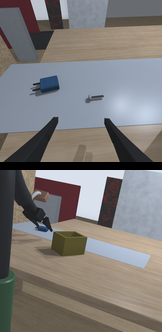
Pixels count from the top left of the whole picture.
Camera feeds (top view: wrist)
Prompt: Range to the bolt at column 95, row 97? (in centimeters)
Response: 19.5 centimeters

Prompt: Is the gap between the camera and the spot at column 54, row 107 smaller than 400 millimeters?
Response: yes

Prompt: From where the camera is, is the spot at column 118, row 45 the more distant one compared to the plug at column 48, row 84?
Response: yes

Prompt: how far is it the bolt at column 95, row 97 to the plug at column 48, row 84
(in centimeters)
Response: 10.8 centimeters

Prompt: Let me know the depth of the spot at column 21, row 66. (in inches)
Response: 11.6 inches

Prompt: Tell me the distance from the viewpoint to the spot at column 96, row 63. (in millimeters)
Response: 299 millimeters

